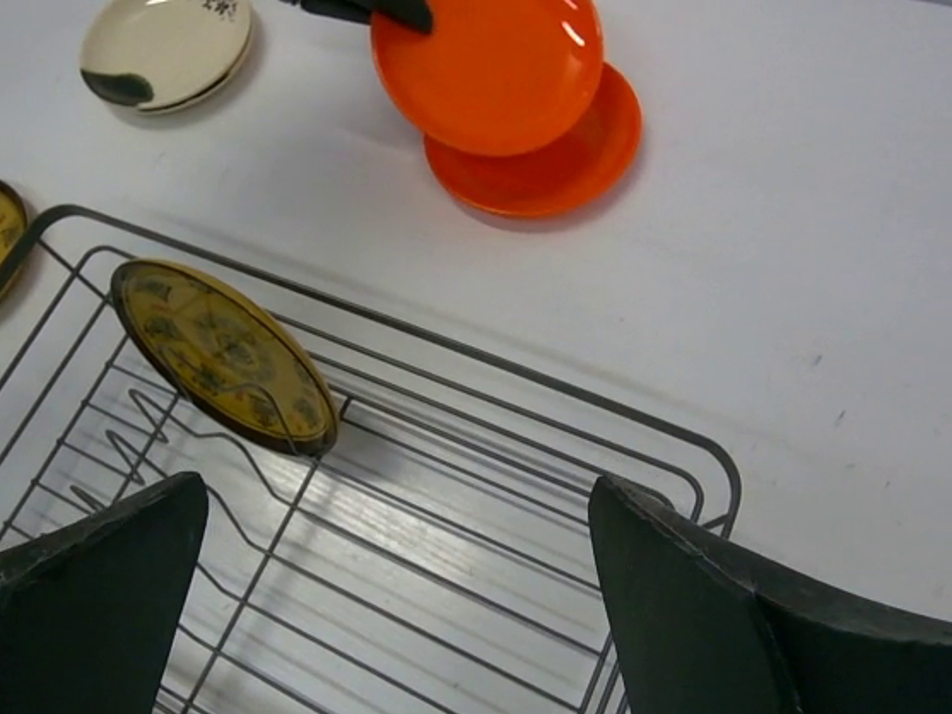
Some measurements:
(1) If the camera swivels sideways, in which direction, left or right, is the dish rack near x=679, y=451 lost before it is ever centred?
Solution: Left
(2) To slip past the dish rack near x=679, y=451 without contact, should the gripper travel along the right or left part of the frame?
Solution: Left
